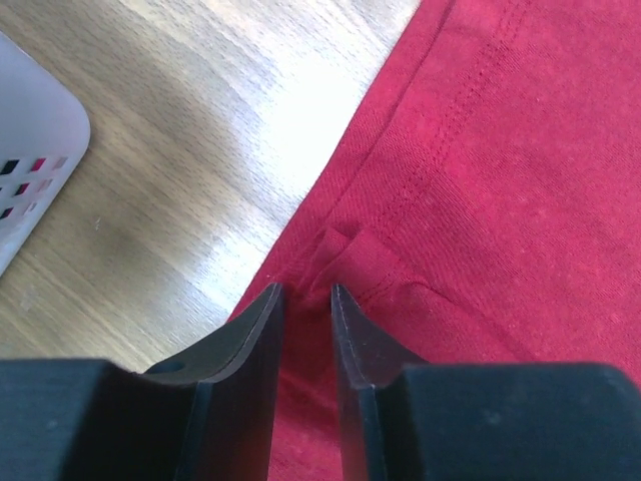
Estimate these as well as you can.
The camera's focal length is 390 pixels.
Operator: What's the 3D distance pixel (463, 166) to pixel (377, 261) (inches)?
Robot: approximately 1.9 inches
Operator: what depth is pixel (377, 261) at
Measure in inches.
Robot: approximately 6.0 inches
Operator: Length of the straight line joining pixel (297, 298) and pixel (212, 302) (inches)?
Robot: approximately 1.5 inches
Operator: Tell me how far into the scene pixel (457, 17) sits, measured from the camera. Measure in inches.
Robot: approximately 5.6 inches
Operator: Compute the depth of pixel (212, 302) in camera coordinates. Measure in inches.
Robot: approximately 6.5 inches
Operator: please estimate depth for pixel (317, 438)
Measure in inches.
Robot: approximately 6.3 inches
